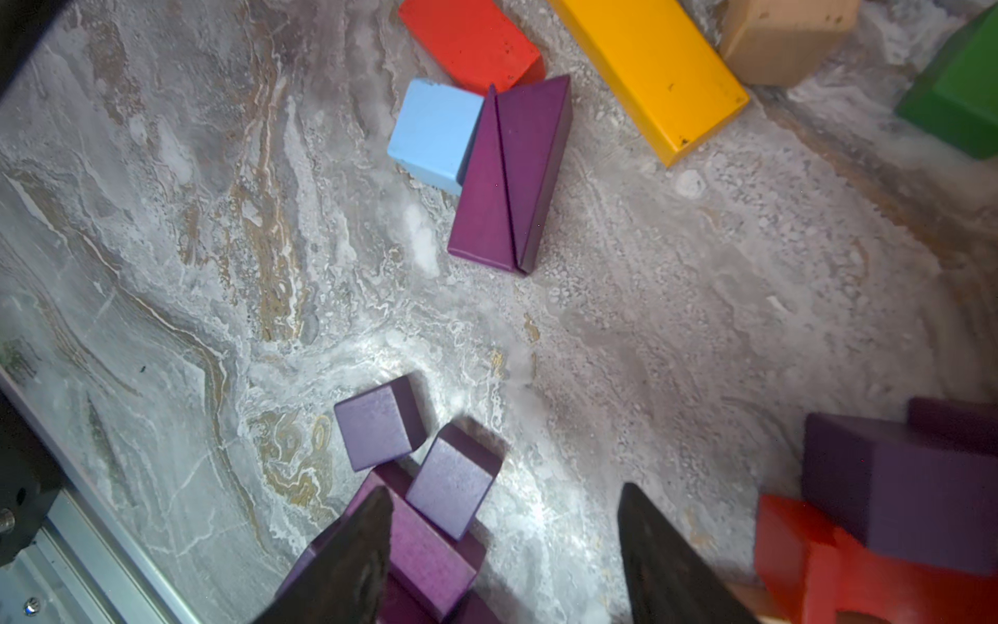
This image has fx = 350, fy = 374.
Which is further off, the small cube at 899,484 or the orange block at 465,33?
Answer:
orange block
